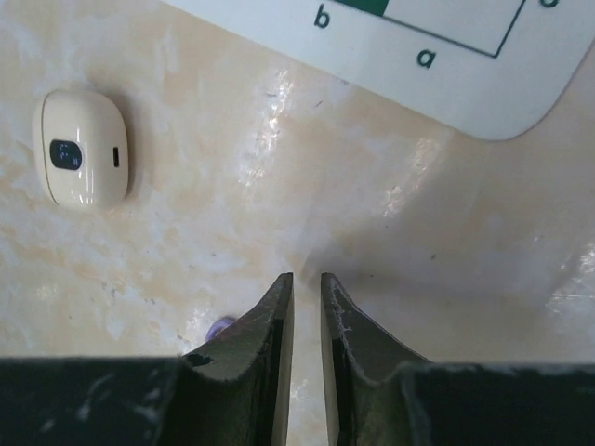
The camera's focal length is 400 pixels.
The camera depth at the spot at (21, 295) is 25.7 cm.
From the camera's viewpoint, the closer of the spot at (218, 308) and the spot at (412, 238) is the spot at (412, 238).
Judging by eye, the spot at (505, 316) is 12.6 cm from the camera.
The spot at (389, 164) has a depth from the camera of 13.4 cm.
The distance between the lens and the spot at (307, 385) is 16.8 cm.
Looking through the camera, the spot at (372, 39) is about 12.8 cm away.
The actual distance between the spot at (389, 164) and the spot at (21, 295) is close to 24.5 cm.
